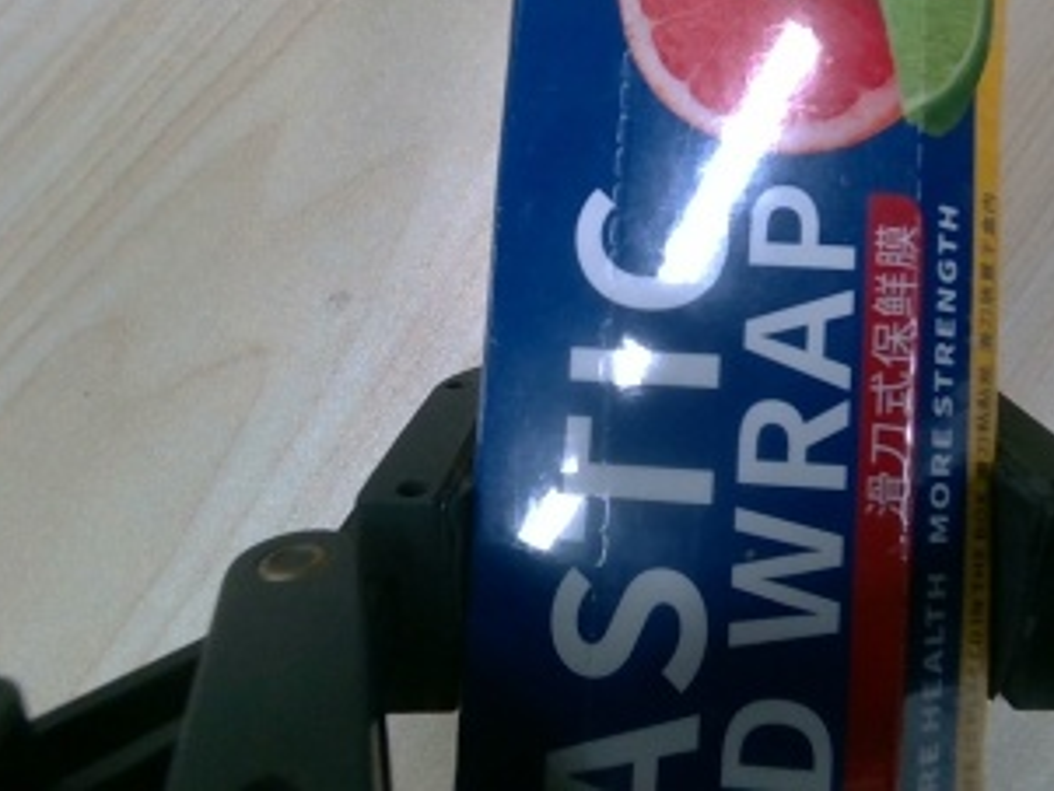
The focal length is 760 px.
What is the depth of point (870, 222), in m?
0.066
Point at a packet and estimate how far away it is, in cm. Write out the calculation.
Position in the image: (730, 551)
Edges: (487, 364), (991, 377)
Apparent size = √((991 − 487)² + (377 − 364)²) = 504 px
True size ≈ 4.6 cm
Distance from the camera = focal length × true size / apparent size = 760 × 4.6 / 504 = 6.9 cm
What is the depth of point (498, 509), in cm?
6.9
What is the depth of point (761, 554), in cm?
6.7
